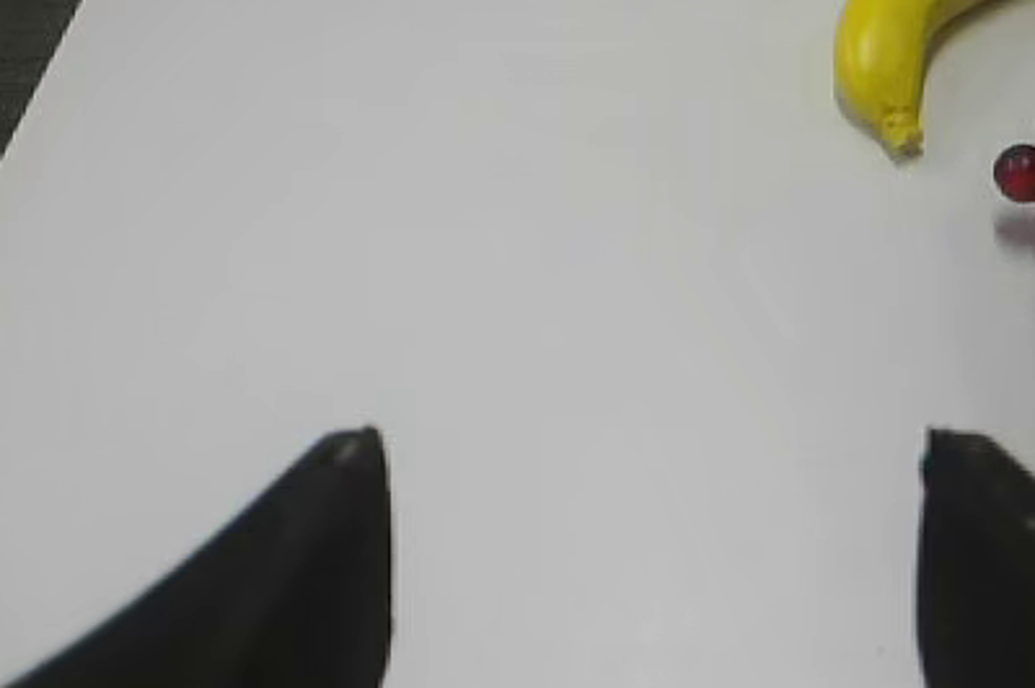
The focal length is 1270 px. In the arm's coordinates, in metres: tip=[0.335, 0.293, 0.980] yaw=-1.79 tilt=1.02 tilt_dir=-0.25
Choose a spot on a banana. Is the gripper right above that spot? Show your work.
Banana: pixel (904, 6)
Going straight down, the gripper lands: below the picture
Offset right in the picture: about 0.105 m
Offset up in the picture: about 0.286 m
Picture right, in the arm's axes = (cos(yaw), sin(yaw)) = (cos(-1.79), sin(-1.79)) = (-0.217, -0.976)
Picture up, in the arm's axes = (-sin(yaw), cos(yaw)) = (0.976, -0.217)
Move = offset right * picture right + offset up * picture up = 0.105 * (-0.217, -0.976) + 0.286 * (0.976, -0.217) = (0.256, -0.165) m
Goal = tip + move = (0.335, 0.293) + (0.256, -0.165) = (0.591, 0.128) m
Length of the move = sqrt(0.256^2 + (-0.165)^2) = 0.305 m
Lined up (within 0.02 m)? 0.305 >= 0.02, so no
